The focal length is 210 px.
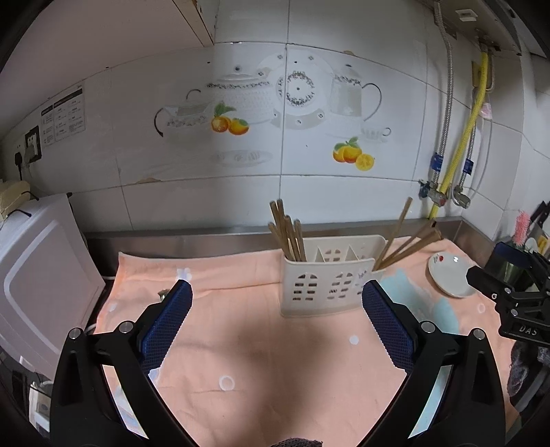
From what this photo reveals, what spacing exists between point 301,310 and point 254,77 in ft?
1.388

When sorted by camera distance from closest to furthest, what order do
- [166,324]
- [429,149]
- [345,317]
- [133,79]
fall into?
[166,324] → [133,79] → [345,317] → [429,149]

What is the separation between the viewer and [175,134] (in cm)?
32.1

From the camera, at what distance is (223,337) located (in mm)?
324

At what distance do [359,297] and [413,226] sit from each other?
10.87 inches

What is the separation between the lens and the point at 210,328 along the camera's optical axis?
0.336 meters

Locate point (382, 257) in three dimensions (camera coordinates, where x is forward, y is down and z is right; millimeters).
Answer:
(325, 59, 180)

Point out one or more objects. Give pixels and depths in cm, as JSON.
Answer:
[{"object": "cream utensil holder", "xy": [329, 275], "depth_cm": 32.2}, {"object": "peach towel", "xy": [241, 344], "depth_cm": 31.7}]

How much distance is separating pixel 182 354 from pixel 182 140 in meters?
0.368

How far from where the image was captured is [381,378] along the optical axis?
0.825ft

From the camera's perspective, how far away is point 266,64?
284 millimetres

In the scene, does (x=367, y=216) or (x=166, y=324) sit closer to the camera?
(x=166, y=324)

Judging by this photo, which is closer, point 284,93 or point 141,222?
point 284,93

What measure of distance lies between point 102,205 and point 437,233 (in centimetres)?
64.6

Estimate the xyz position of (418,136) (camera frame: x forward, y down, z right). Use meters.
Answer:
(0.383, -0.199, 0.328)

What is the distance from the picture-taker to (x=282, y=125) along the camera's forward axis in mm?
346

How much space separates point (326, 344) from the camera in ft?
1.059

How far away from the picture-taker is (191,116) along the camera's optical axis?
31.0 centimetres
